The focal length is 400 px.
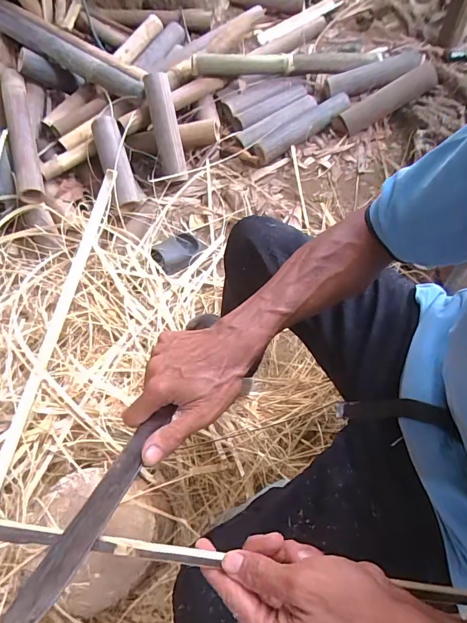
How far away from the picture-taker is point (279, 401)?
3.197 feet

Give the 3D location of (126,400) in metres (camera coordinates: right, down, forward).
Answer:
(-0.241, 0.202, 0.893)

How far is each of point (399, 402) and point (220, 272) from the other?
748 mm

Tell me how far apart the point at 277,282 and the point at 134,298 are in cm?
71.3

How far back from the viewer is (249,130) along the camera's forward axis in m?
1.296

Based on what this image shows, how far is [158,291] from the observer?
1.093 m

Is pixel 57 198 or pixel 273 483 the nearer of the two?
pixel 273 483

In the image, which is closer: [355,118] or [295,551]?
[295,551]

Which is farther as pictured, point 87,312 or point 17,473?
point 87,312

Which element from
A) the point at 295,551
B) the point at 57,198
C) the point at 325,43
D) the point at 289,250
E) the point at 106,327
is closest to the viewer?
the point at 295,551

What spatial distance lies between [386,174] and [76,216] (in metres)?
0.934

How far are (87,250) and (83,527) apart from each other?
0.917 m

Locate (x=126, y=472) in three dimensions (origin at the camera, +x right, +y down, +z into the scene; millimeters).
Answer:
(-91, 137, 335)

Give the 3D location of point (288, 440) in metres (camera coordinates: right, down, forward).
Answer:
(0.128, 0.302, 0.923)

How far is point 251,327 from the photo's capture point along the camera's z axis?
0.395 meters

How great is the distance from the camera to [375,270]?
442mm

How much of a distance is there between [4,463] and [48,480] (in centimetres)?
10.3

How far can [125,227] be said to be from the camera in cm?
115.2

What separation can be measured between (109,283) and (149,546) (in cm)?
85.7

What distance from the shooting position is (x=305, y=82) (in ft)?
4.630

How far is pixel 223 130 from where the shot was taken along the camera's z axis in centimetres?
134.8

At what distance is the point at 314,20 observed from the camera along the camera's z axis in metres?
1.578

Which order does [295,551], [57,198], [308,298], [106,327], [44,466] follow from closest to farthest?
[295,551] < [308,298] < [44,466] < [106,327] < [57,198]
